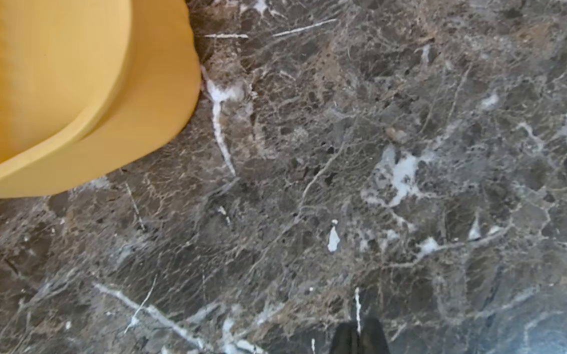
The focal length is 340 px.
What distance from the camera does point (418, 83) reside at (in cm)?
16.2

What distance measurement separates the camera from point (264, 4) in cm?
20.4

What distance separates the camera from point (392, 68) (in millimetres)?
168

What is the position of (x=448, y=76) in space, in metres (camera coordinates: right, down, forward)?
(0.084, -0.048, 0.155)

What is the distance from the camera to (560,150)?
0.131 metres

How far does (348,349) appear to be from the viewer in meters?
0.082

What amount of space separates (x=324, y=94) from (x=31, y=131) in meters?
0.199

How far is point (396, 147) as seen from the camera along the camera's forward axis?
6.46 inches

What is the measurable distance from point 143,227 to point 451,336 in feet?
0.587

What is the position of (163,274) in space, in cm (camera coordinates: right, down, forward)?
(-6.4, 5.1, 21.6)

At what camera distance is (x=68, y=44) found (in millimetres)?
259

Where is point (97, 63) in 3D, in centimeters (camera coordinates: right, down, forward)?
(-11.6, -7.1, 24.7)

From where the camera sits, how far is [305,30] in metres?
0.192

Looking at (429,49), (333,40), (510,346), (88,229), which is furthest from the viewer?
(88,229)

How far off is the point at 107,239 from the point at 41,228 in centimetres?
5.3

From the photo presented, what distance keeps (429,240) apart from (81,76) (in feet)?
0.785

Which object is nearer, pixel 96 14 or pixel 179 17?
pixel 179 17

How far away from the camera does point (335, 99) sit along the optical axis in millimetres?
181

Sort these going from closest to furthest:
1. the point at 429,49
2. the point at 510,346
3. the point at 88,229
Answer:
the point at 510,346, the point at 429,49, the point at 88,229

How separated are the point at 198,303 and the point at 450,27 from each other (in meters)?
0.195

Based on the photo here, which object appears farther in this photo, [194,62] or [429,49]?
[194,62]

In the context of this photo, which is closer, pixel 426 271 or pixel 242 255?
pixel 426 271

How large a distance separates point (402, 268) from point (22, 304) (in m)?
0.237
